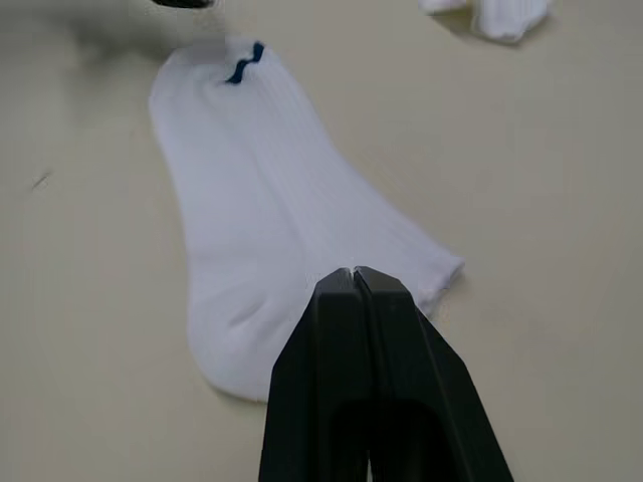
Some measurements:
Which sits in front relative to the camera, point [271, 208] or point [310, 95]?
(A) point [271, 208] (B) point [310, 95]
(A) point [271, 208]

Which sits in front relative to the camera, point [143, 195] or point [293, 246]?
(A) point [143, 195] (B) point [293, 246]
(B) point [293, 246]

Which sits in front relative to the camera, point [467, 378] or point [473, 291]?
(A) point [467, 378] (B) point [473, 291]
(A) point [467, 378]

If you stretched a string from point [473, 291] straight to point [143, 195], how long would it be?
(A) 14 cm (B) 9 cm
(A) 14 cm

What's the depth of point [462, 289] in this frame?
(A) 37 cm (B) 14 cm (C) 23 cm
(B) 14 cm

